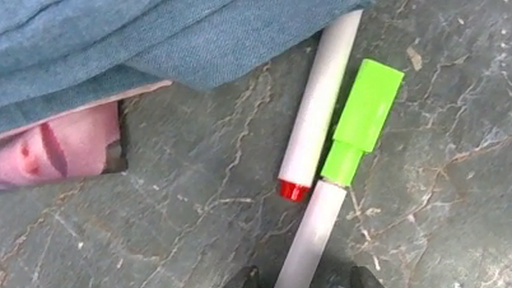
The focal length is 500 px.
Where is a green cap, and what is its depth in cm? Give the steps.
Position in the image: (376, 83)
Edge pixels: (336, 184), (384, 65)
Apparent size = sqrt((384 - 336)**2 + (184 - 65)**2) = 128 px
Physical size ~ 3.5 cm
Depth = focal length * physical size / apparent size = 500 * 3.5 / 128 = 13.7 cm
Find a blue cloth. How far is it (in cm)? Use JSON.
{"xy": [37, 13], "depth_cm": 11.0}
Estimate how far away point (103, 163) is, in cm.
14.4
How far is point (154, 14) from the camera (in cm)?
11.7
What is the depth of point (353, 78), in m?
0.148
